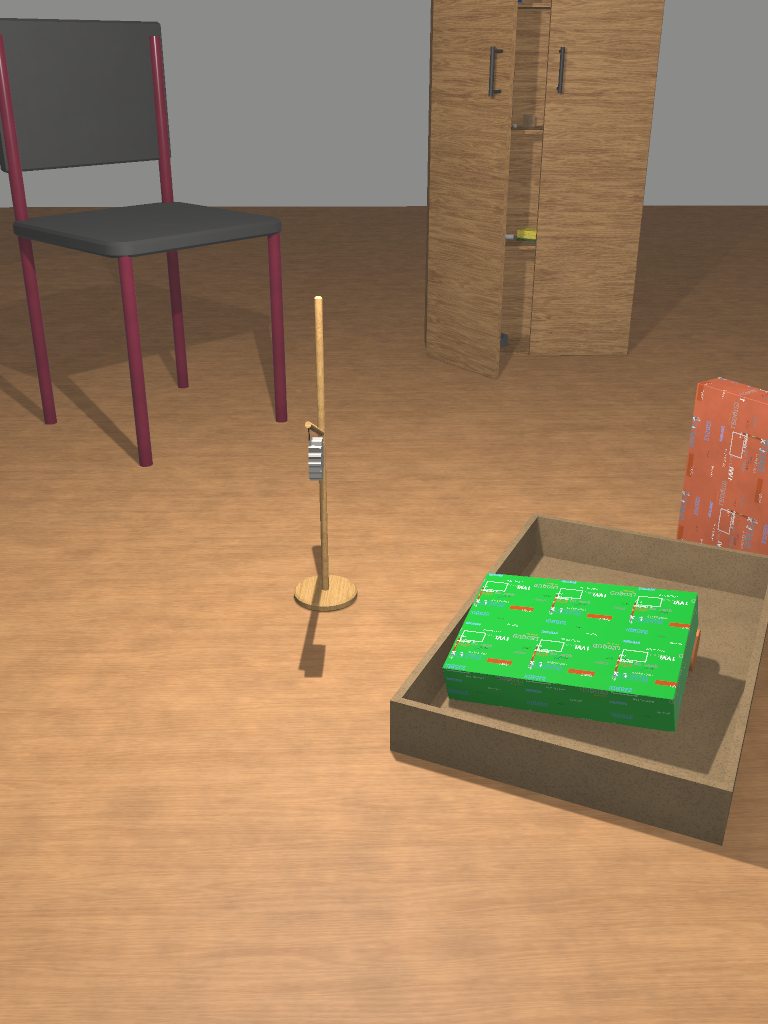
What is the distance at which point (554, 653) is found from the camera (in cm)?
130.1

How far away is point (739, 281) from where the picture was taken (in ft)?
12.505

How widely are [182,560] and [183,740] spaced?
0.501 m

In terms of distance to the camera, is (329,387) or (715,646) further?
(329,387)

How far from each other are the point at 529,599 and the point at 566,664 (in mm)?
142

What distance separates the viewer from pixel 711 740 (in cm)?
127.1

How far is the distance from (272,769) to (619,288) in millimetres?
1996

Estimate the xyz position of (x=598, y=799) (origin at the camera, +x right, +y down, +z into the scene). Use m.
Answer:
(0.245, 0.329, 1.152)

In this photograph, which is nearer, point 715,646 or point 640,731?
point 640,731

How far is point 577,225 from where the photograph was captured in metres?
2.724

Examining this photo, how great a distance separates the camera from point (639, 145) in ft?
8.676

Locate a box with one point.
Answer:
[576,650]

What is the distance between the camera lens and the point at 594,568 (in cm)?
169.2

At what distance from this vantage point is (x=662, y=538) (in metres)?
1.634

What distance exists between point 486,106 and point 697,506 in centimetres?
125.5

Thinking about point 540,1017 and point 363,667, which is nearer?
point 540,1017

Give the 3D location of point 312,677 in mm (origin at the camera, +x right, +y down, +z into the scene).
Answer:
(-99, 230, 1402)

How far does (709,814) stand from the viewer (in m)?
1.098
